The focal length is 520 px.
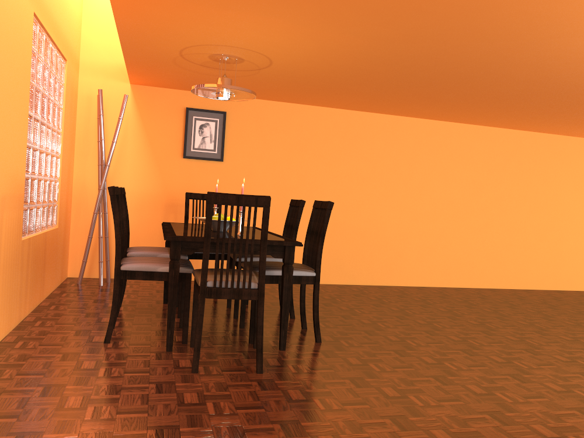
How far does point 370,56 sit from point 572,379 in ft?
6.94

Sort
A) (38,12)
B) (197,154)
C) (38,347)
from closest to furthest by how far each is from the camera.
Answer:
(38,347), (38,12), (197,154)

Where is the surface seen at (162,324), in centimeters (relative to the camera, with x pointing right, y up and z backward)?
(-77, -63, -309)

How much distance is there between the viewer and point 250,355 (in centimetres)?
259

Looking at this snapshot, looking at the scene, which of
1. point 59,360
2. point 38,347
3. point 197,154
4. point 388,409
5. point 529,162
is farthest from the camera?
point 529,162

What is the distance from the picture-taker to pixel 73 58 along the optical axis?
4125 millimetres

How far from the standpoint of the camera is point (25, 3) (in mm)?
2638

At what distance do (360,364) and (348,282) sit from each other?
8.47ft

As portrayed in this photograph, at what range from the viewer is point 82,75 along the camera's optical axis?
14.5ft

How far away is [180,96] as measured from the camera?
15.2ft

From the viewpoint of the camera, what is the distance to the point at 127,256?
3.20 metres

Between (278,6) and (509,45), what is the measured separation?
130 cm

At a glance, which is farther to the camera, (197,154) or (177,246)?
(197,154)

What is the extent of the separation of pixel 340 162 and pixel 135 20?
264cm

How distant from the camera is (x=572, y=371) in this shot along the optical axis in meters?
2.69

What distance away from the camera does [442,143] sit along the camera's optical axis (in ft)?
17.5

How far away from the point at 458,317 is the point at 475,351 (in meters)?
0.96

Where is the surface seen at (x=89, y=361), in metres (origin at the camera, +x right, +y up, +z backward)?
(-0.92, -0.64, -2.35)

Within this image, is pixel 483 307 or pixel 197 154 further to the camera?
pixel 197 154

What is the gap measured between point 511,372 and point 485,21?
1739 millimetres

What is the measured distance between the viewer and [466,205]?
5430mm

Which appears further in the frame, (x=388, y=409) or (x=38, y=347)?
(x=38, y=347)

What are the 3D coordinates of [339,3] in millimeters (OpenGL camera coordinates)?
(221, 1000, -2395)
